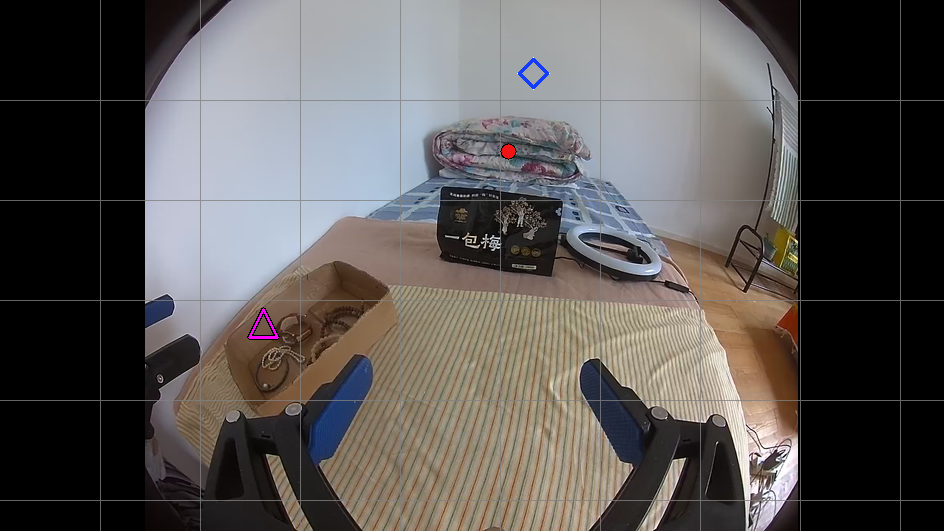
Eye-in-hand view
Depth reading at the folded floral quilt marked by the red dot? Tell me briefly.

About 1.050 meters from the camera.

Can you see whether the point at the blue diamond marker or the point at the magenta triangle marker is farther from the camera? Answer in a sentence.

The point at the blue diamond marker sits farther back.

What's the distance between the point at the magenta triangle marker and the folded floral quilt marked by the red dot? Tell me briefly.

roughly 1.131 meters

